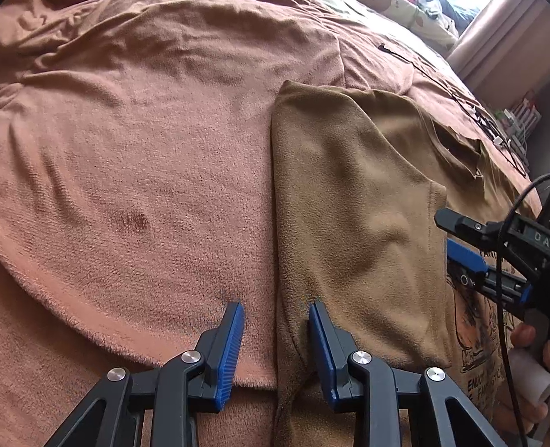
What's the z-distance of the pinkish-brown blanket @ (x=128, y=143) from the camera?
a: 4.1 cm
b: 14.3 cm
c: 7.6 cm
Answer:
b
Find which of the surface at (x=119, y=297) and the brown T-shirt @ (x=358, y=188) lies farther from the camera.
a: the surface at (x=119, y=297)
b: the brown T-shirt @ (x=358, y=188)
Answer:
b
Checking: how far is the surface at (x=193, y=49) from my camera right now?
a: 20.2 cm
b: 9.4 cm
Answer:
a
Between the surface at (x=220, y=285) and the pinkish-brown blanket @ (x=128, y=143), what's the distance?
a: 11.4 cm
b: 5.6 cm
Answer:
a
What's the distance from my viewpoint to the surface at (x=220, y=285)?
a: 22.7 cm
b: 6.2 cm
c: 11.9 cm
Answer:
c
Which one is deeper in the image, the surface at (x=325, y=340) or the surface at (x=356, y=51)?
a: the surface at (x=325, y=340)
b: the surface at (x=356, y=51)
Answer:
b
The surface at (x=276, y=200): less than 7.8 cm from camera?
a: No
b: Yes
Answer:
a
